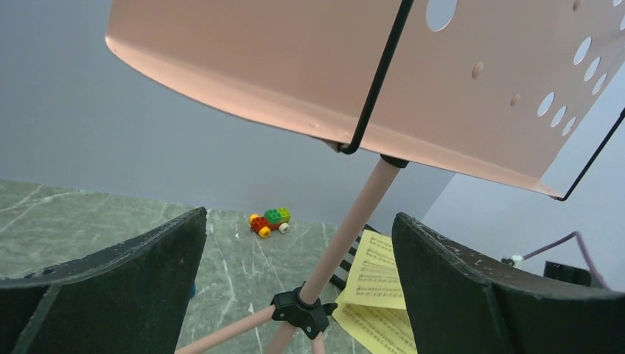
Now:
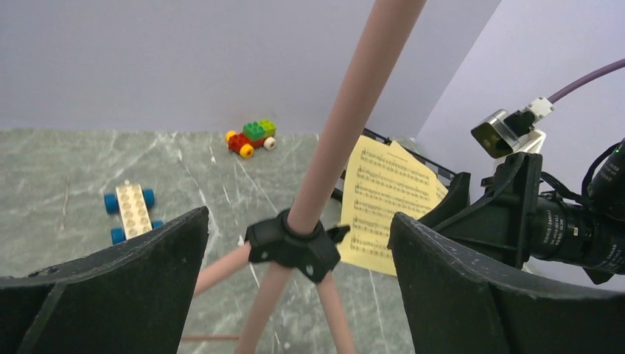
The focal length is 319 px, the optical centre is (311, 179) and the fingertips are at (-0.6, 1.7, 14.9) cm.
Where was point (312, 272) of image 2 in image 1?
[310, 330]
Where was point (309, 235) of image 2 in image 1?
[312, 305]
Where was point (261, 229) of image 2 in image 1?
[282, 297]
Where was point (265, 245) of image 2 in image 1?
[284, 307]
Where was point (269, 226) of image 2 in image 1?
[287, 296]
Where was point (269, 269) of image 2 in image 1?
[281, 326]
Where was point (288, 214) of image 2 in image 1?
[302, 287]
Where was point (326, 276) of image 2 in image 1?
[318, 336]
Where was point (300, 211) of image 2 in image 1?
[312, 283]
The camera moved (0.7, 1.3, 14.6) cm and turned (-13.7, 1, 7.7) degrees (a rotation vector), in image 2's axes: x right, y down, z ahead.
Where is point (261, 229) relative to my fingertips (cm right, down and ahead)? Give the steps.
Same point in image 1: (282, 297)
Lens distortion: small
With the camera's turn undone = (282, 297) rotated by (13.7, -1, -7.7) degrees = (288, 219)
Parallax in x = 288 - 261 = 27 px
Pixels from centre = 288 - 311 = -23 px
Depth = (focal length · move right - pixels from centre · move ahead) / parallax = (319 · 0.7 - (-23) · 14.6) / 27 = (223.3 - (-335.8)) / 27 = 559.1 / 27 = 20.7 cm
Right of the camera = (x - centre x) · depth / focal length = (261 - 311) · 20.7 / 319 = -3.2 cm
Down from the camera = (y - centre y) · depth / focal length = (229 - 179) · 20.7 / 319 = 3.2 cm
Offset = (right, down, depth) - fingertips = (-3.2, 3.2, 20.7) - (-0.6, 1.7, 14.9) = (-2.6, 1.5, 5.8) cm
Is that point where the fingertips would close? no
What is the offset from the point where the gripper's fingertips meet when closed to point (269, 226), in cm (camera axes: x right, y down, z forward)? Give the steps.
Same point in image 1: (287, 296)
Lens distortion: small
With the camera's turn undone = (287, 296) rotated by (13.7, -1, -7.7) degrees = (293, 218)
Parallax in x = 293 - 269 = 24 px
Pixels from centre = 293 - 311 = -18 px
Depth = (focal length · move right - pixels from centre · move ahead) / parallax = (319 · 0.7 - (-18) · 14.6) / 24 = (223.3 - (-262.8)) / 24 = 486.1 / 24 = 20.3 cm
Right of the camera = (x - centre x) · depth / focal length = (269 - 311) · 20.3 / 319 = -2.7 cm
Down from the camera = (y - centre y) · depth / focal length = (226 - 179) · 20.3 / 319 = 3.0 cm
Offset = (right, down, depth) - fingertips = (-2.7, 3.0, 20.3) - (-0.6, 1.7, 14.9) = (-2.1, 1.3, 5.4) cm
Is that point where the fingertips would close? no
